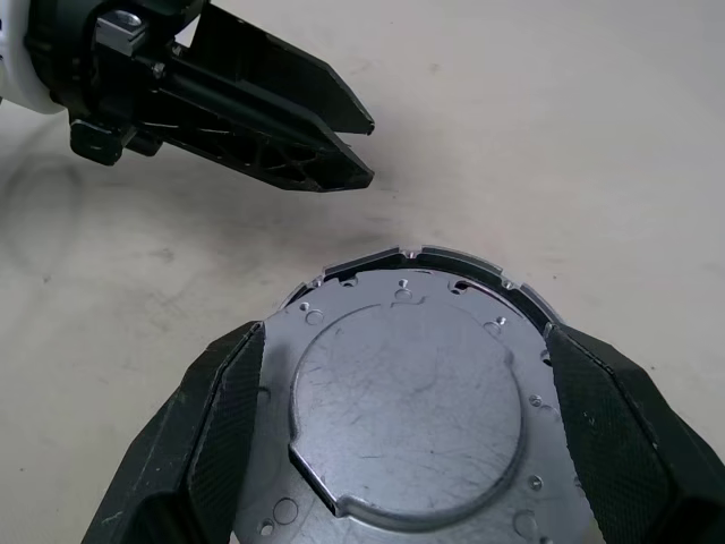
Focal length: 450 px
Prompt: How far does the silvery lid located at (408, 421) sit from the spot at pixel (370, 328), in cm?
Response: That's roughly 2.5 centimeters.

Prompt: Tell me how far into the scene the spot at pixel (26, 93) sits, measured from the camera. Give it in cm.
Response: 12.4 centimeters from the camera.

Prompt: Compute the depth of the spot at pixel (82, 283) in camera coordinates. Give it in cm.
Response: I'd estimate 16.2 centimeters.

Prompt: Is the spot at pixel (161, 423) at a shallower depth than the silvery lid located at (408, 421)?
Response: Yes.

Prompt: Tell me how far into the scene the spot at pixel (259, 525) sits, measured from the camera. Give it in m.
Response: Roughly 0.084 meters from the viewpoint.

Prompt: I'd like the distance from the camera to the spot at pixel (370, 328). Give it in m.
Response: Maybe 0.109 meters.

